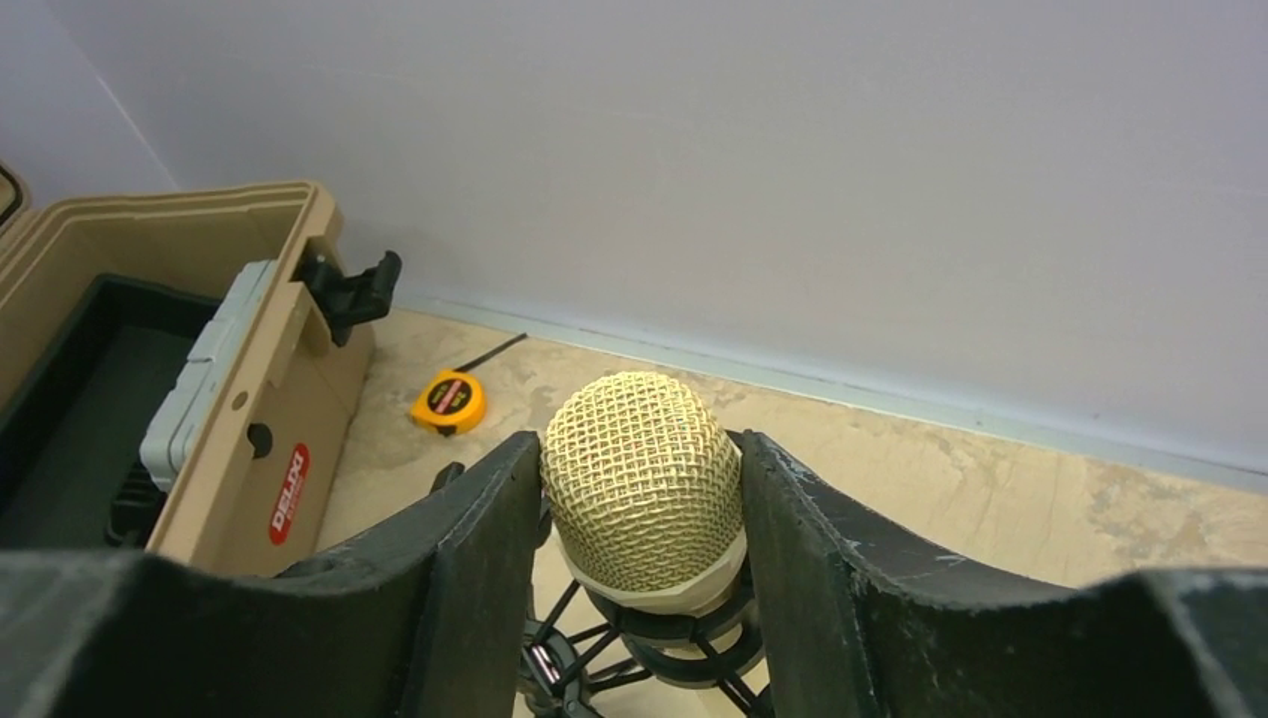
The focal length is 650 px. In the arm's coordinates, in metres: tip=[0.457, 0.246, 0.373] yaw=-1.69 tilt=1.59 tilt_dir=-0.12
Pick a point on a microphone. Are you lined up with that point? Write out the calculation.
Microphone: pixel (640, 455)
Going straight down, the gripper lands at: (637, 482)
Gap right in the picture ≈ 0.002 m
Gap up in the picture ≈ -0.007 m (as if seen from straight overhead; perspective puts the point's pixel above the landing spot)
Picture right, in the arm's axes = (cos(yaw), sin(yaw)) = (cos(-1.69), sin(-1.69)) = (-0.119, -0.993)
Picture up, in the arm's axes = (-sin(yaw), cos(yaw)) = (0.993, -0.119)
Move = gap right × picture right + gap up × picture up = 0.002 × (-0.119, -0.993) + (-0.007) × (0.993, -0.119) = (-0.007, -0.001) m
Target = tip + move = (0.457, 0.246) + (-0.007, -0.001) = (0.450, 0.245) m
Length of the move = √((-0.007)² + (-0.001)²) = 0.007 m
Lined up (within 0.02 m)? 0.007 < 0.02, so yes
